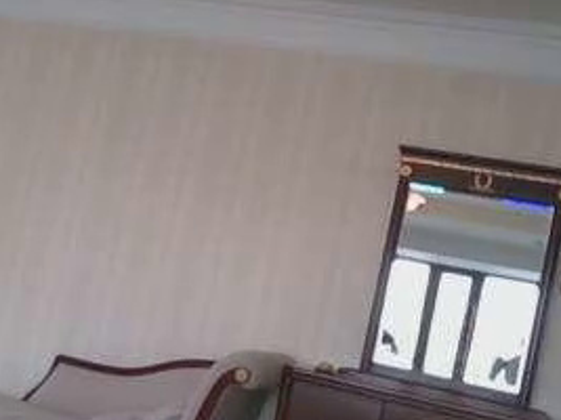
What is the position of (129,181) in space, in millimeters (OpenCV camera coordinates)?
(-742, -138, 4023)

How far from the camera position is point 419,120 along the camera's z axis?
3.79 m

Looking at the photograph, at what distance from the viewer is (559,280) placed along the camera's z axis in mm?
3543

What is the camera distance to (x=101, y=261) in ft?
13.07

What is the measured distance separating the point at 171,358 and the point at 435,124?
1.61m

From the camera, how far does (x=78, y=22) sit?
4.22 m

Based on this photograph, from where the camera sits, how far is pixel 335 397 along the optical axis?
10.414 feet

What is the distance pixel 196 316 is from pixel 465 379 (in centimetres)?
123.6

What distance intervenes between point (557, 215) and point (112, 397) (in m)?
2.12

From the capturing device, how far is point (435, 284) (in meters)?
3.61

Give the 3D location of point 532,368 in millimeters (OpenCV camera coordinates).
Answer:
(1038, 658, 3461)

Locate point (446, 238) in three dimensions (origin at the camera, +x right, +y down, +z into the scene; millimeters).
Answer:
(711, 125, 3634)

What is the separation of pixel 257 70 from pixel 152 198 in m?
0.79

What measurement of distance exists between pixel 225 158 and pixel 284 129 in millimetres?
309

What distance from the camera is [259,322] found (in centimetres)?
377.4

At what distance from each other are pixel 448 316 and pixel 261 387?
0.93 metres

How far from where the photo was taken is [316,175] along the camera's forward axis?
3836 mm

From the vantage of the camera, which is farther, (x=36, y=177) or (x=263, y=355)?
(x=36, y=177)

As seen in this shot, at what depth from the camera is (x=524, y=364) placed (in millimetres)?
3474
